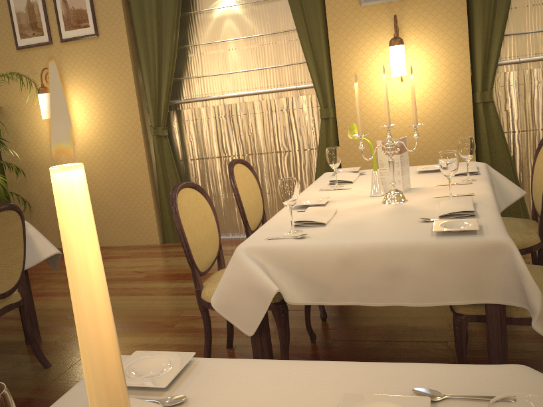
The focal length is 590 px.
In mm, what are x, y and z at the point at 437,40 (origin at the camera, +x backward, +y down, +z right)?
(-4592, -1272, 1298)

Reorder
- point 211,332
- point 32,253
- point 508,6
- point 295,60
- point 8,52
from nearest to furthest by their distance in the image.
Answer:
point 211,332 → point 32,253 → point 508,6 → point 295,60 → point 8,52

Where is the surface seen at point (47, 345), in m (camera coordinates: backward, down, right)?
(-3.55, 0.86, -1.35)

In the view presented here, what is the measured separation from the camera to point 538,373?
3.78ft

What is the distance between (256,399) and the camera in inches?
46.3

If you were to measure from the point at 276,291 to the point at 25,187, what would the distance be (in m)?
4.65

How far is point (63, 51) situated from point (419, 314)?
4120 mm

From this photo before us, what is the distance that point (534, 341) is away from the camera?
2.88m

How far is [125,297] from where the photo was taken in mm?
4253

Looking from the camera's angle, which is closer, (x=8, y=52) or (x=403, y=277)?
(x=403, y=277)

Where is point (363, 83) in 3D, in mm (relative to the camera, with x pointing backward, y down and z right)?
(-4824, -982, 752)

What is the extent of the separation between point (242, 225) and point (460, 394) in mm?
4545

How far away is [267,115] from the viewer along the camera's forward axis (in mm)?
5315

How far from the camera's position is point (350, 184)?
3411 millimetres

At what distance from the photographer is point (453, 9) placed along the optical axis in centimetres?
451

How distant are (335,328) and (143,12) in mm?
3464

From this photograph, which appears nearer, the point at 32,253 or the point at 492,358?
the point at 492,358

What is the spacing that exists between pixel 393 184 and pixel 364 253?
27.6 inches

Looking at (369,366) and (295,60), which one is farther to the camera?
(295,60)

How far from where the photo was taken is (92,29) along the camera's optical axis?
5397mm

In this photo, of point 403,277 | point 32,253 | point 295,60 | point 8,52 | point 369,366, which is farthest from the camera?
point 8,52

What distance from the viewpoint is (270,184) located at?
5.44 m

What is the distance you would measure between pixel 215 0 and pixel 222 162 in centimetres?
147
